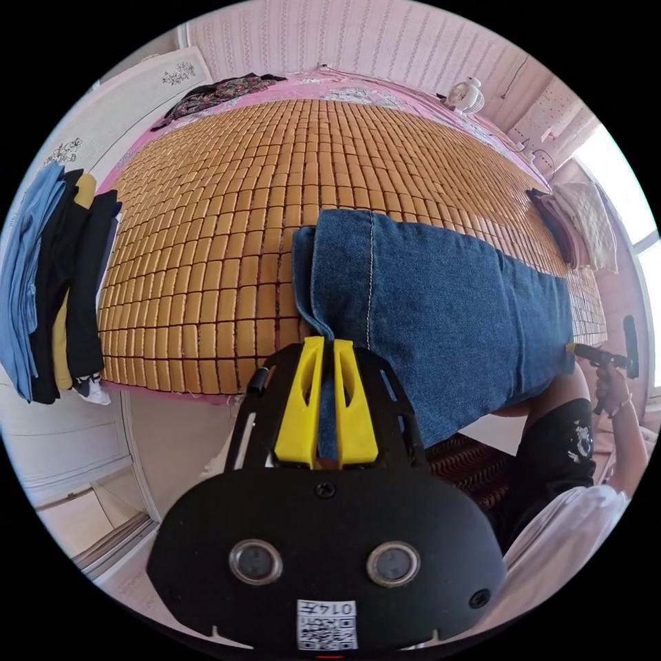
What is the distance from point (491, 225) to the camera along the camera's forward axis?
26.3cm

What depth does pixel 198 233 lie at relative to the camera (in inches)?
8.21

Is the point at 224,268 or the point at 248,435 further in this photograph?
the point at 224,268

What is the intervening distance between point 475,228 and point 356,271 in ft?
0.887

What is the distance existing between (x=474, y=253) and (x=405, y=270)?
13.1 centimetres

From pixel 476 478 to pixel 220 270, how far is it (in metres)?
0.572

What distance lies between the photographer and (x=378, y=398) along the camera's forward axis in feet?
0.266

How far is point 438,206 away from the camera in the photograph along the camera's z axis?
0.250 metres

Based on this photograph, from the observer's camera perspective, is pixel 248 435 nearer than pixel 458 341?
Yes

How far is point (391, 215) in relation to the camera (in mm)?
235

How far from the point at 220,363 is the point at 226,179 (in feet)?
0.982

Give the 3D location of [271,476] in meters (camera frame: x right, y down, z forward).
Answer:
(-0.018, 0.042, 0.048)

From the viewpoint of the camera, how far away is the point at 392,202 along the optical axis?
0.784ft

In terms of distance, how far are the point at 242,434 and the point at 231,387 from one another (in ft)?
0.489

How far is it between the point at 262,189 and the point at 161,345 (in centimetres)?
25.8

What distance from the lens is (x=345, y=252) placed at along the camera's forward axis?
0.610 feet

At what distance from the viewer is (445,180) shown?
279 mm

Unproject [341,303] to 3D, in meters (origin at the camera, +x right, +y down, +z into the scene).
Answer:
(0.009, -0.032, 0.183)

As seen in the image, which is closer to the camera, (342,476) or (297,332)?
(342,476)

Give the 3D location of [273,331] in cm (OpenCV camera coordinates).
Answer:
(-6.2, -0.6, 19.6)

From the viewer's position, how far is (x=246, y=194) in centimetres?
22.3
